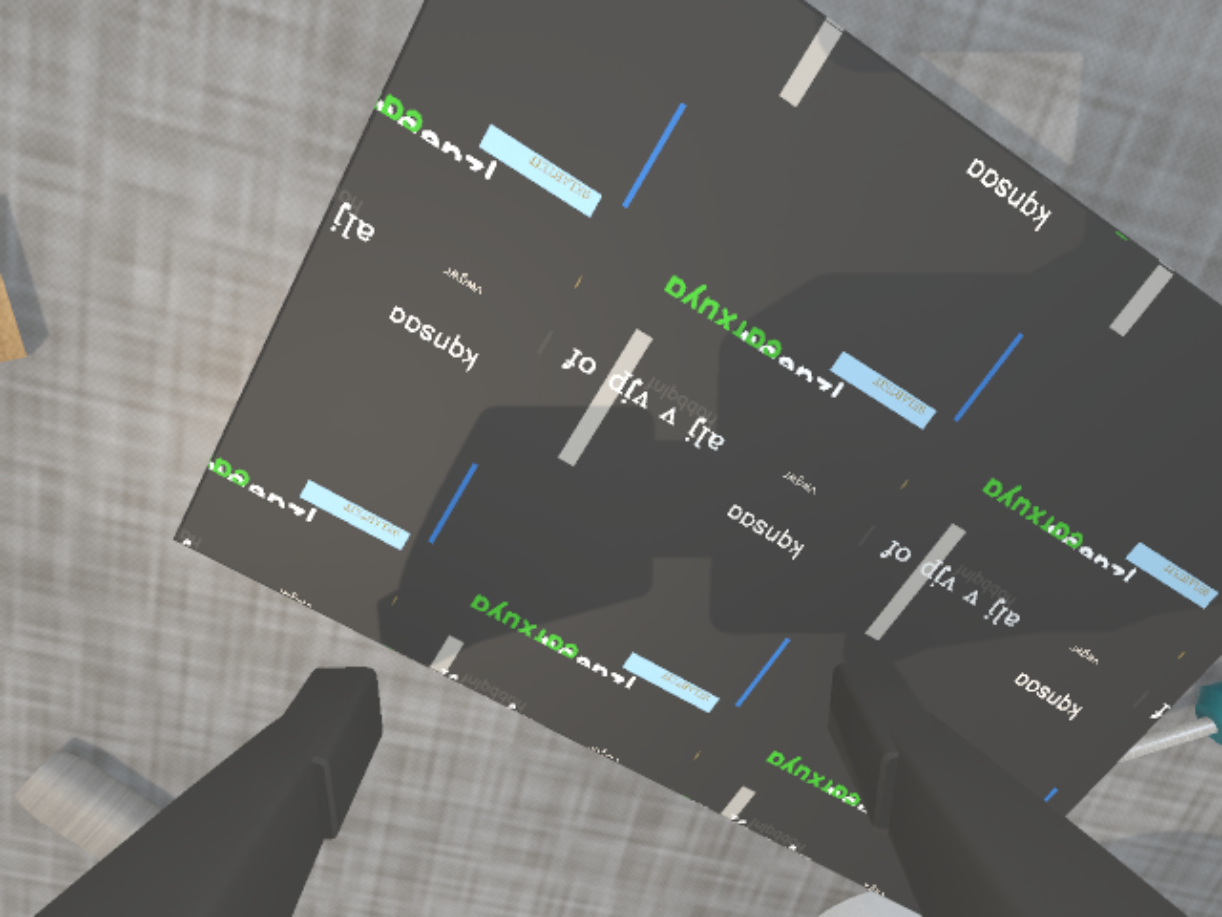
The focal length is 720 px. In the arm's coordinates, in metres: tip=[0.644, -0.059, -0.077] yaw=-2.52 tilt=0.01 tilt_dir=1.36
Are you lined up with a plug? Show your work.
Plug: pixel (84, 803)
Where the gripper would land: (605, 648)
Gap right in the picture: about -0.111 m
Gap up in the picture: about -0.047 m
Picture right, in the arm's axes = (cos(yaw), sin(yaw)) = (cos(-2.52), sin(-2.52)) = (-0.813, -0.582)
Picture up, in the arm's axes = (-sin(yaw), cos(yaw)) = (0.582, -0.813)
Move = gap right * picture right + gap up * picture up = -0.111 * (-0.813, -0.582) + (-0.047) * (0.582, -0.813) = (0.063, 0.103) m
Target = tip + move = (0.644, -0.059) + (0.063, 0.103) = (0.707, 0.044) m
Length of the move = sqrt(0.063^2 + 0.103^2) = 0.121 m
Lined up (within 0.02 m)? 0.121 >= 0.02, so no
